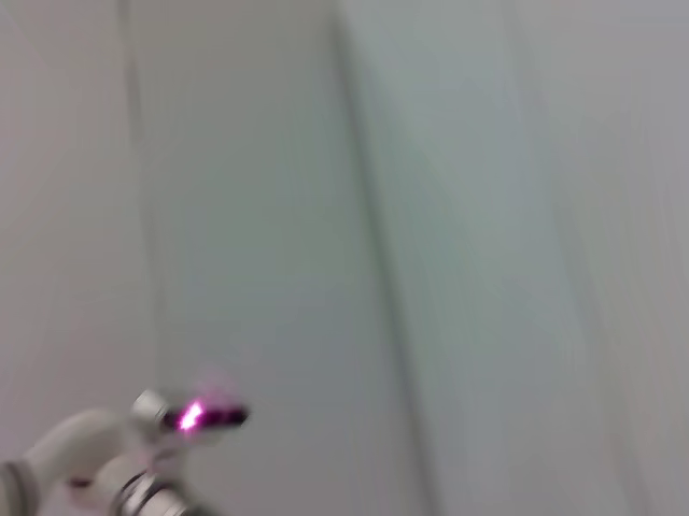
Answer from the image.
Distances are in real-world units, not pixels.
From the spot at pixel (466, 455) to the spot at pixel (273, 455) it is 27.8 cm.
The camera sees the spot at pixel (13, 80) at a depth of 96.4 cm.
The depth of the spot at pixel (273, 455) is 95.2 cm.
The distance between the lens and the spot at pixel (318, 462) is 97.0 cm.
For the spot at pixel (271, 153) versus the spot at pixel (466, 455), closer to the camera is the spot at pixel (466, 455).
The spot at pixel (413, 31) has a depth from the camera of 90.2 cm.
Looking through the camera, the spot at pixel (431, 338) is about 94.3 cm away.
